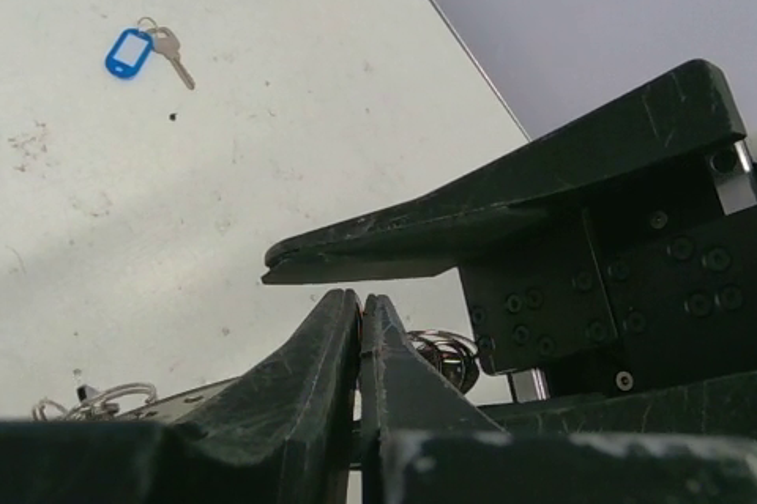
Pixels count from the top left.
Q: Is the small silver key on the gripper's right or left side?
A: To reach the small silver key, the hand has to go left.
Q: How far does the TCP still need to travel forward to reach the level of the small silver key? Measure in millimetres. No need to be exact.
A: Projected onto the approach axis, the distance from the fingertips to the small silver key comes to 344 mm.
